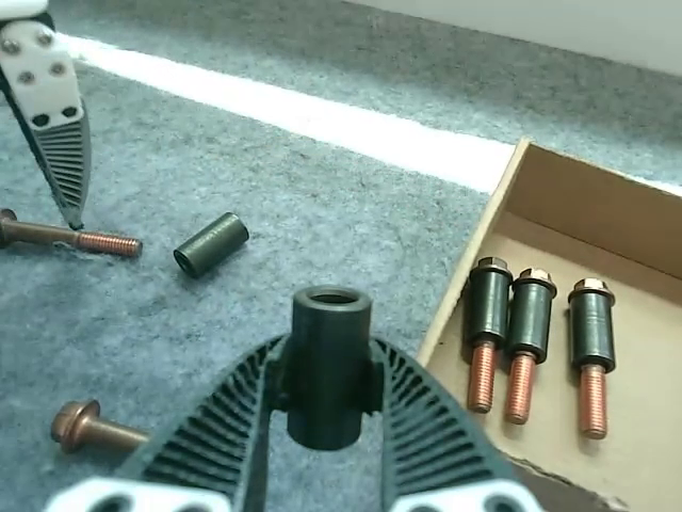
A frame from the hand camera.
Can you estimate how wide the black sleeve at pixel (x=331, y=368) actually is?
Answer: approx. 2.2 centimetres
